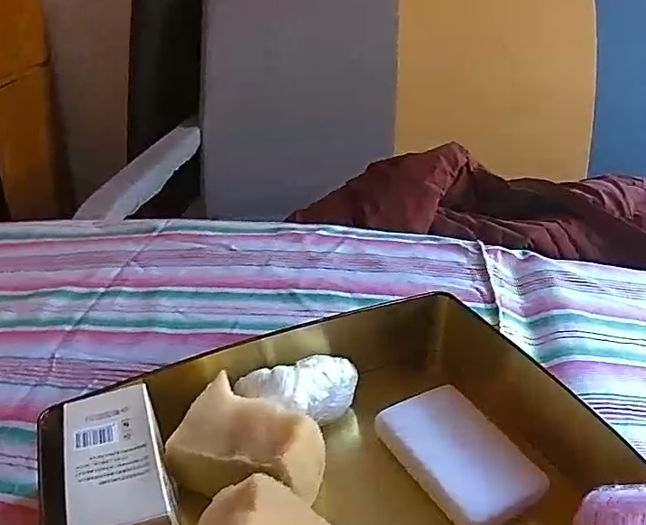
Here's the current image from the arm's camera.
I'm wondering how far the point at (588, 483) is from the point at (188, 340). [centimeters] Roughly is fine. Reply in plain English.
Between the point at (188, 340) and the point at (588, 483), the distance is 31 centimetres.
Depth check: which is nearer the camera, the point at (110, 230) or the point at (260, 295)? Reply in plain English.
Comparing the point at (110, 230) and the point at (260, 295), the smaller distance from the camera belongs to the point at (260, 295).
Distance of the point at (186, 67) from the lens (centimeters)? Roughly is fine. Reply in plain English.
From the look of it, the point at (186, 67) is 114 centimetres from the camera.
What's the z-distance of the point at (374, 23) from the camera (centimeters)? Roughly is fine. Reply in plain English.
The depth of the point at (374, 23) is 99 centimetres.
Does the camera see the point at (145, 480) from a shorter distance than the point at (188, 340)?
yes
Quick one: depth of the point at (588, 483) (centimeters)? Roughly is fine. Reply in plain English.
The point at (588, 483) is at a depth of 26 centimetres.
